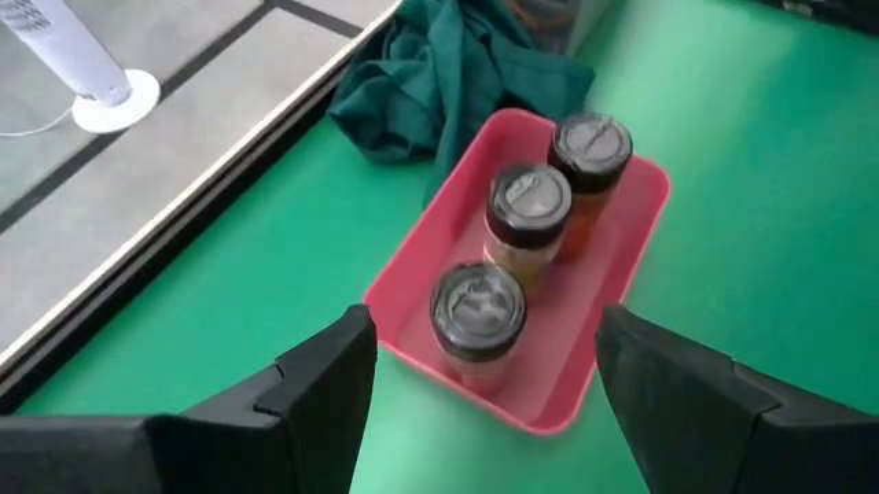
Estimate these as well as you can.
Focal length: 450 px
The pink tray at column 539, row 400, the small spice container at column 477, row 299: which is nearer to the fingertips?
[A] the small spice container
[B] the pink tray
[A]
what's the forward distance to the spice jar at column 529, row 192 from the fingertips along the gripper's axis
[A] 7.4 centimeters
[B] 22.7 centimeters
[C] 39.6 centimeters
[D] 12.9 centimeters
[D]
What left/right and up/down correction puts the spice jar at column 529, row 192 dead ahead of the jaws?
[A] 3.3 centimeters to the left, then 0.5 centimeters up
[B] 3.3 centimeters to the right, then 0.5 centimeters up
[B]
